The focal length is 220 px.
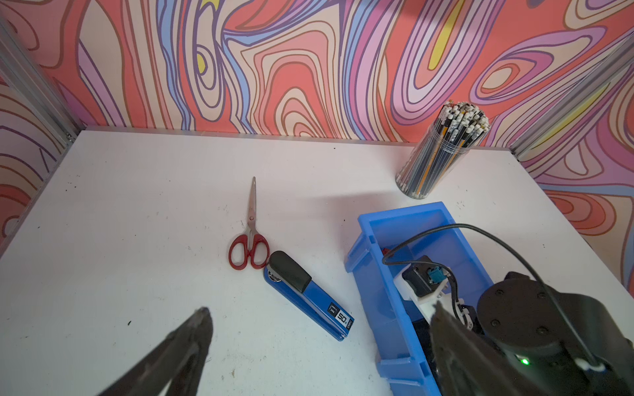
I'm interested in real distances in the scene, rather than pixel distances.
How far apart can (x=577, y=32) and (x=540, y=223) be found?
40.5 cm

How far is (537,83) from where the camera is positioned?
0.567 metres

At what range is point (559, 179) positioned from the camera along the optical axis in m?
0.640

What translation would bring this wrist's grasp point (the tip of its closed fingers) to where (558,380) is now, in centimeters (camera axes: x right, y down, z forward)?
(16.7, 7.1, 5.8)

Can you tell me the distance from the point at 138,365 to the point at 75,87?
0.564 metres

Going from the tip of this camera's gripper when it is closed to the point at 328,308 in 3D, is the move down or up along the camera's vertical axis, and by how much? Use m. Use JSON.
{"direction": "down", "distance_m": 0.096}

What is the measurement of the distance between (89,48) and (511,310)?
25.65 inches

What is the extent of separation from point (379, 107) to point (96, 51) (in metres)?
0.555

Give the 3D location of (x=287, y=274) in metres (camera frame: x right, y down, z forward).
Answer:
(-0.041, 0.101, 0.301)

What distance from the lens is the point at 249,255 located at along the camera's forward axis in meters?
0.363

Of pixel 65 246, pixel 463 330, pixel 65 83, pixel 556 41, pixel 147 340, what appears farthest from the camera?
pixel 556 41

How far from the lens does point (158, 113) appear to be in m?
0.468

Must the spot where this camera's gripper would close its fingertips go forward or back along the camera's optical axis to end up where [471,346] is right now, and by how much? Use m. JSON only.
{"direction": "back", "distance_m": 0.024}

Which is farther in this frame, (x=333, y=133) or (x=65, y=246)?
(x=333, y=133)

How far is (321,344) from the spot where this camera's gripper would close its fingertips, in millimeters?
266

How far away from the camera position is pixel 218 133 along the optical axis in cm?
50.9

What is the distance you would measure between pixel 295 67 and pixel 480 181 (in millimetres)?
538

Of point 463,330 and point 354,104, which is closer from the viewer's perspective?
point 463,330

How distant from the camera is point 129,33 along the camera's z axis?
1.186 feet

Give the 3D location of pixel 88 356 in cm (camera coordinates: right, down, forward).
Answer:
(-27.3, 18.0, 26.3)

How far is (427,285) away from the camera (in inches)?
9.70

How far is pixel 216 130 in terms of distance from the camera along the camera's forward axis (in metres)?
0.524

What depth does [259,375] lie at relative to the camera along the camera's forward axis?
0.282 m

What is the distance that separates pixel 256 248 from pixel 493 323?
31.4 cm

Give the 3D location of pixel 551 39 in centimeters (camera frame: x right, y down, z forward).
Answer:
(51.5, -32.1, 48.6)

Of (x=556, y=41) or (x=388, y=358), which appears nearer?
(x=388, y=358)

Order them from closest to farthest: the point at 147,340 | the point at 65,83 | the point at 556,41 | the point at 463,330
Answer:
the point at 463,330
the point at 147,340
the point at 65,83
the point at 556,41
